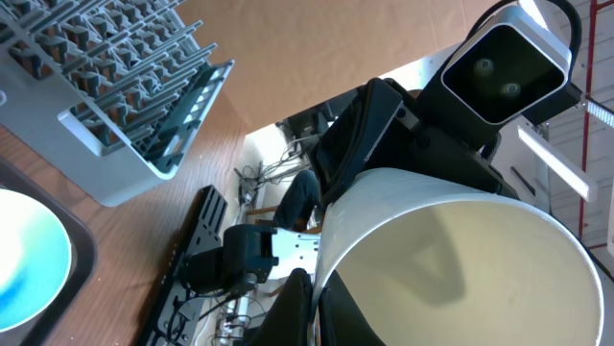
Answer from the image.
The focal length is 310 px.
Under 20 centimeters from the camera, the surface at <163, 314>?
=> no
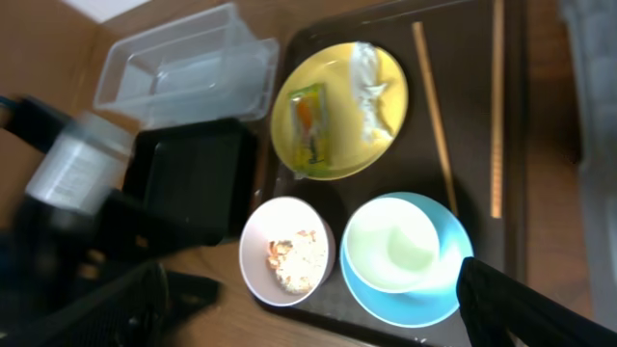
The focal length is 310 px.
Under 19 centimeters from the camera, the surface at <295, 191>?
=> no
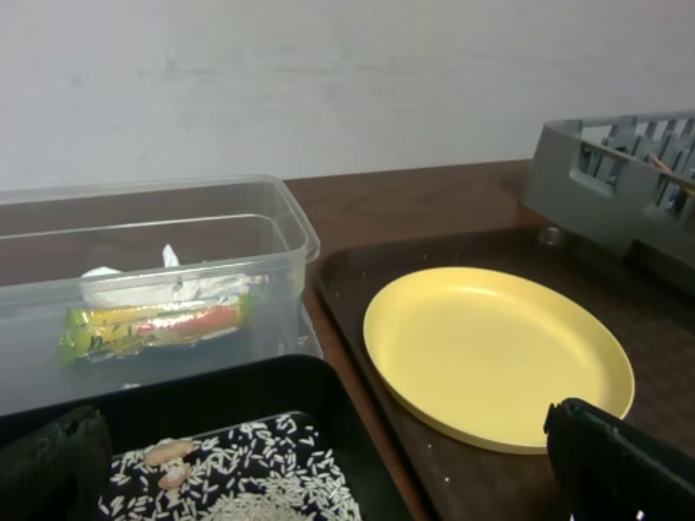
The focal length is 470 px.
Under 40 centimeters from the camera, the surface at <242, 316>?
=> yes
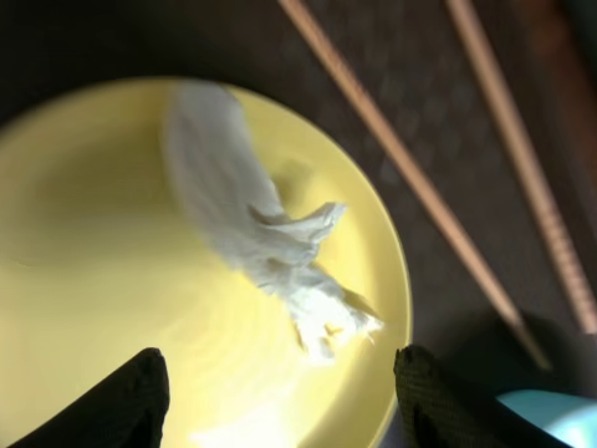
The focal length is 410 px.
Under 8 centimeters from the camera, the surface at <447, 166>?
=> no
